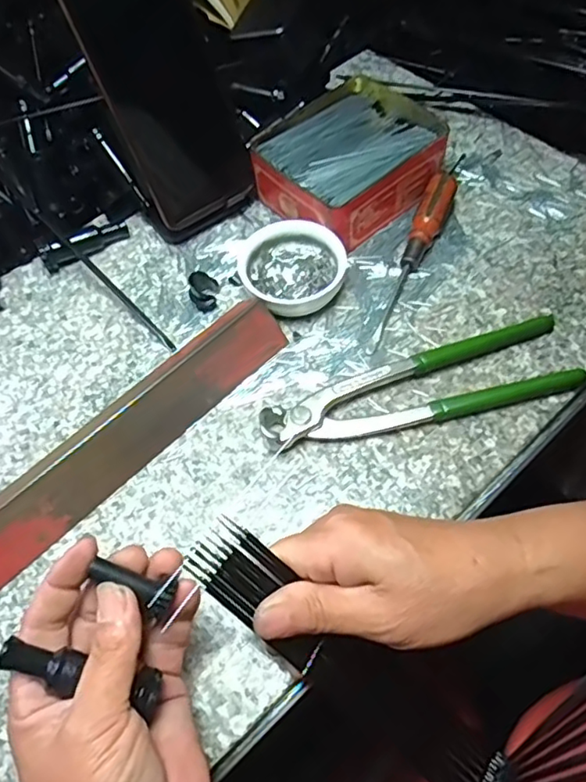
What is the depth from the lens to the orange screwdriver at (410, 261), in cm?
42.1
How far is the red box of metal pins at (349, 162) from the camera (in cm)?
45.9
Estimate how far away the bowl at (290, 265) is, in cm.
42.1
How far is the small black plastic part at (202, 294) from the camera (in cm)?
42.0
